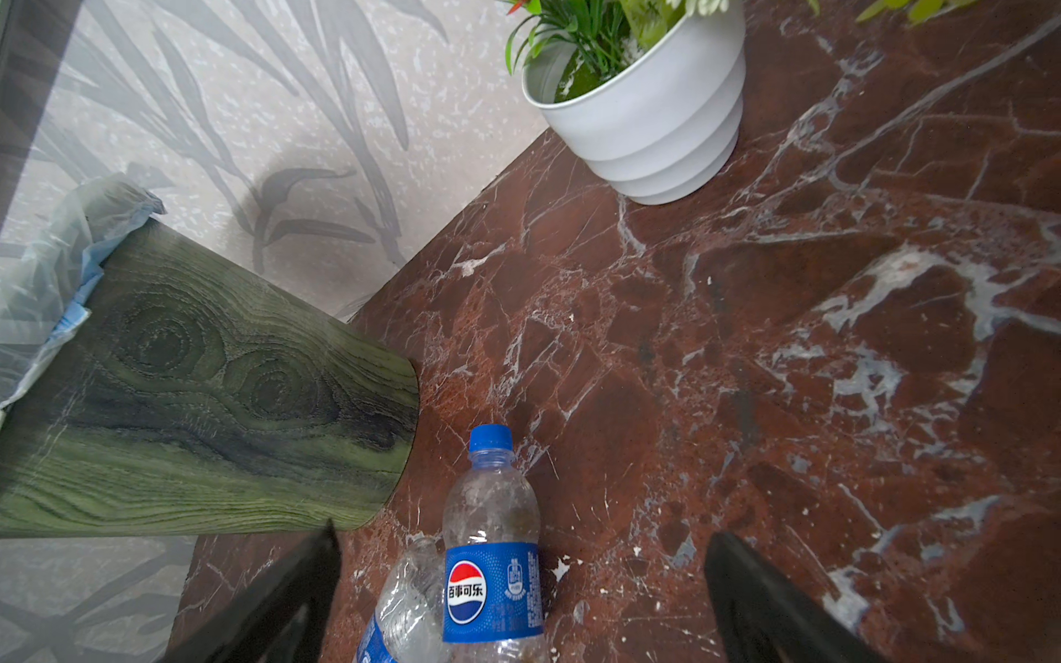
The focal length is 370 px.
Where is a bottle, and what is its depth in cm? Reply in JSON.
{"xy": [492, 521], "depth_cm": 21.9}
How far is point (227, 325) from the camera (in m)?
0.260
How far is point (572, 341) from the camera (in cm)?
29.2
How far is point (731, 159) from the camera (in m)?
0.264
